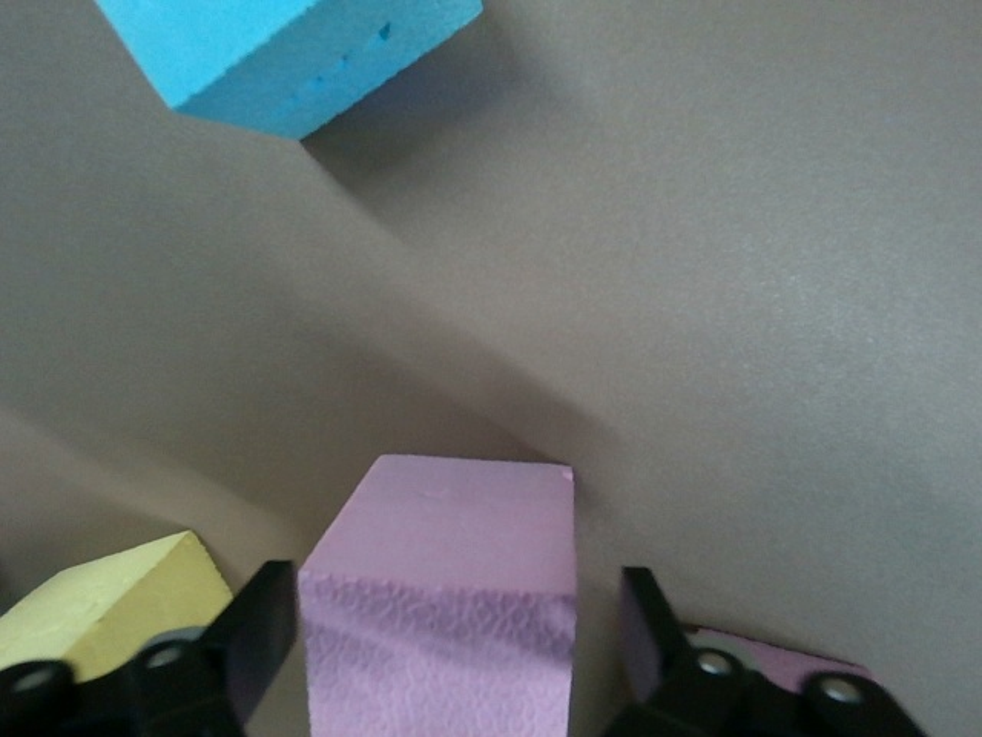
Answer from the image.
the purple block at (438, 584) target offset from fingertips: 0.001 m to the left, then 0.024 m up, then 0.043 m back
the yellow block at (94, 613) target offset from fingertips: 0.101 m to the left, then 0.004 m down, then 0.001 m back
the cube at (273, 68) target offset from fingertips: 0.031 m to the left, then 0.124 m up, then 0.042 m back
